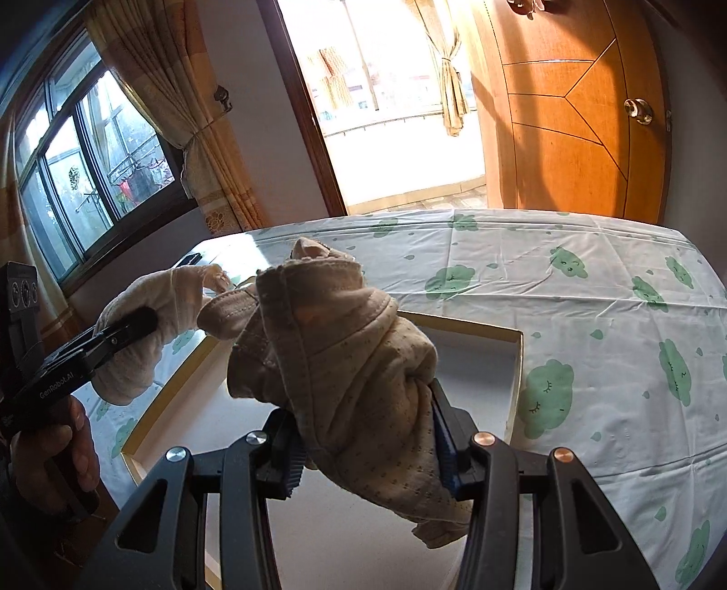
Query: please estimate depth for the spot at pixel (368, 361)
Result: Around 9.4 centimetres.
Query: Which is nearest the camera out of the spot at pixel (340, 444) and the spot at pixel (226, 409)?
Result: The spot at pixel (340, 444) is nearer.
Query: When you look at this photo, can you tell me which of the two, the spot at pixel (378, 406) or the spot at pixel (262, 262), is positioned farther away from the camera that took it?
Result: The spot at pixel (262, 262).
